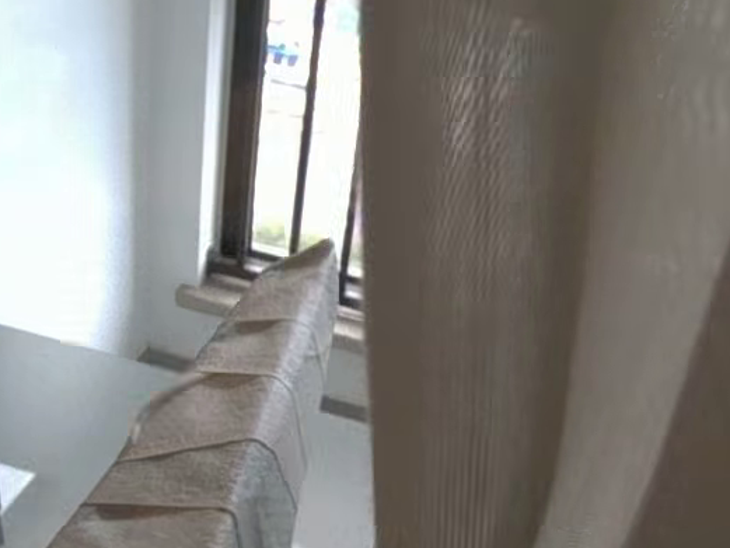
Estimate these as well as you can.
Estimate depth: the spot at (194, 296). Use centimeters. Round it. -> 210 cm
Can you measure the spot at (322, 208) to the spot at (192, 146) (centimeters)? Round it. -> 30 cm
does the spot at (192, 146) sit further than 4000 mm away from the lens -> no
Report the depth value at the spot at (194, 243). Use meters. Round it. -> 2.06 m
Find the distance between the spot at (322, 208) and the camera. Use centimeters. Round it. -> 207 cm
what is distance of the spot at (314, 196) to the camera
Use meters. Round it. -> 2.05 m
